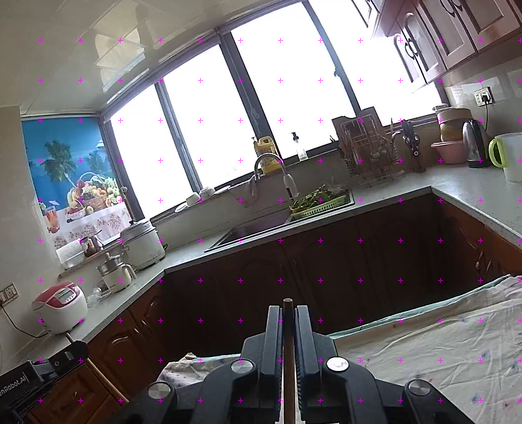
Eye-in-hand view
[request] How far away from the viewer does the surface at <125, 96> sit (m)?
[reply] about 2.10m
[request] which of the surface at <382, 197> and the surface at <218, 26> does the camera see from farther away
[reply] the surface at <218, 26>
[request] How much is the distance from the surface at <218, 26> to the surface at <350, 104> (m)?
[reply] about 1.21m
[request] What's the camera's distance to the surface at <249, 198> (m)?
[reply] about 1.80m
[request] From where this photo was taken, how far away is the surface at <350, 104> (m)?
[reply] about 1.68m
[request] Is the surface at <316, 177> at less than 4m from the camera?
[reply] yes
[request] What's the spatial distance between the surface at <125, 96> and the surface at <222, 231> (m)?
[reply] about 1.60m
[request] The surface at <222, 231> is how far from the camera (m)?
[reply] about 1.87m
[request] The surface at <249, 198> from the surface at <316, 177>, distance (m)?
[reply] about 0.47m
